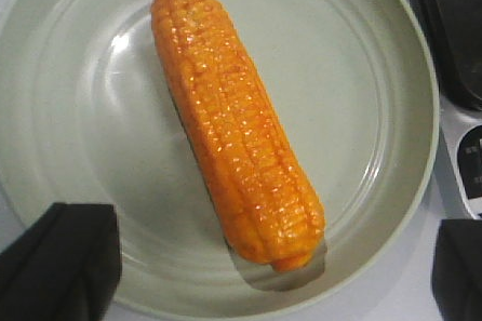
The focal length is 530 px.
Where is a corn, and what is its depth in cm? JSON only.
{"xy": [267, 206], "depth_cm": 20.7}
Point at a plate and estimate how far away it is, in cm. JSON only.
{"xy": [84, 129], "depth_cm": 23.8}
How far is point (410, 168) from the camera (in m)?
0.247
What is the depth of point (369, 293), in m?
0.251
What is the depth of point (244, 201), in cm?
20.9
